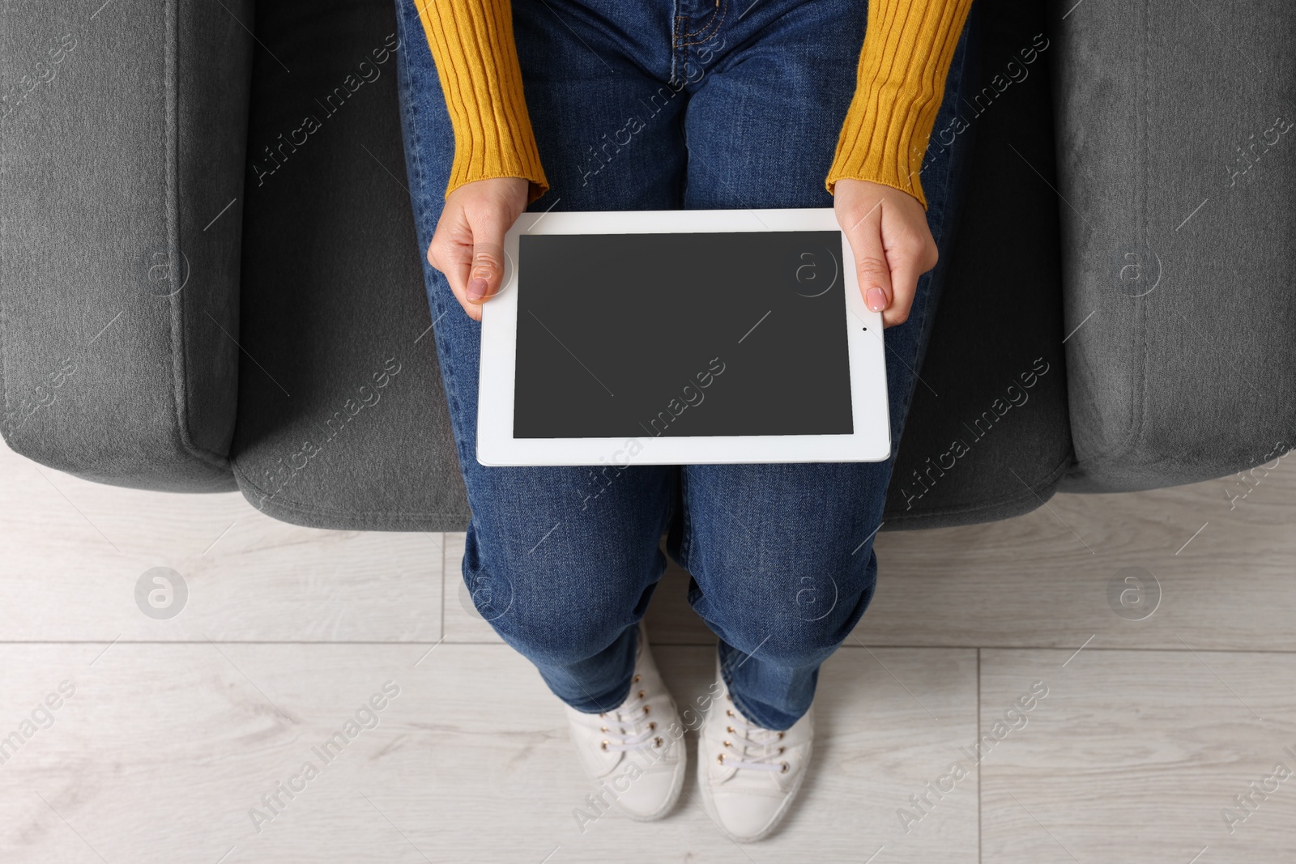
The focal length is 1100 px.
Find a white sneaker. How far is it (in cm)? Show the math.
Position in the image: (634, 745)
Edge pixels: (632, 818), (639, 623)
Size in pixels = √((639 - 632)² + (818 - 623)²) = 195 px
Actual size ≈ 16.9 cm
Depth = focal length × actual size / size in pixels = 1100 × 16.9 / 195 = 95.3 cm
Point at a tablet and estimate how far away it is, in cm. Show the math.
Position in the image: (679, 341)
Edge pixels: (481, 341), (881, 345)
Size in pixels = √((881 - 481)² + (345 - 341)²) = 400 px
Actual size ≈ 24.6 cm
Depth = focal length × actual size / size in pixels = 1100 × 24.6 / 400 = 67.7 cm
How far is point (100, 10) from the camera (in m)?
0.71
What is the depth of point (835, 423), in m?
0.66
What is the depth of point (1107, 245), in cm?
71.8
